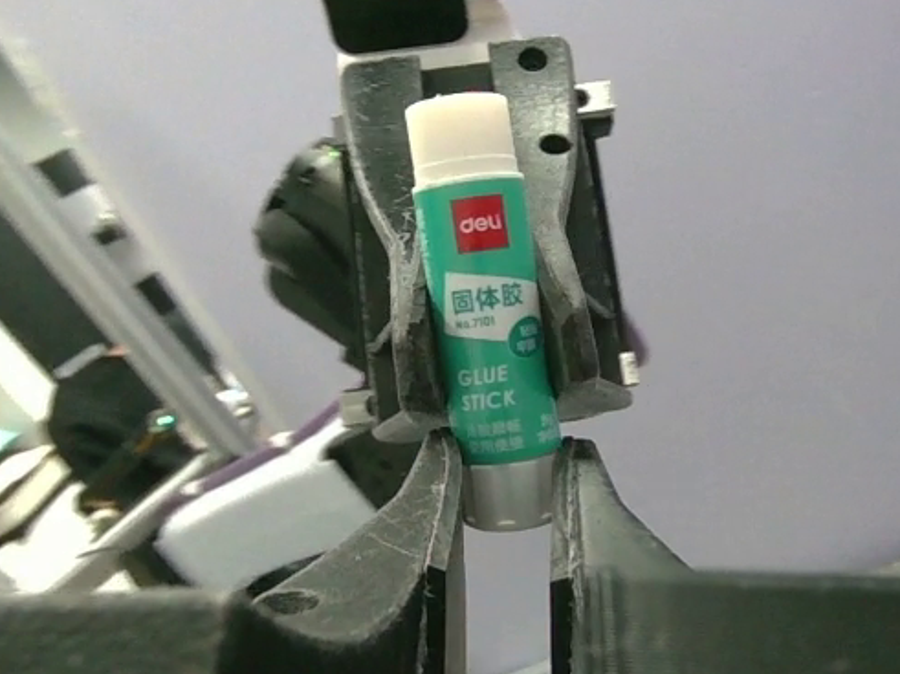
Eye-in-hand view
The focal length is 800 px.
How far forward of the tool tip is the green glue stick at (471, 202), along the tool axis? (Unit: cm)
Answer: 2.4 cm
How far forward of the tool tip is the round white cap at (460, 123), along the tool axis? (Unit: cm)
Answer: 3.7 cm
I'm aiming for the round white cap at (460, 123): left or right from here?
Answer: Left
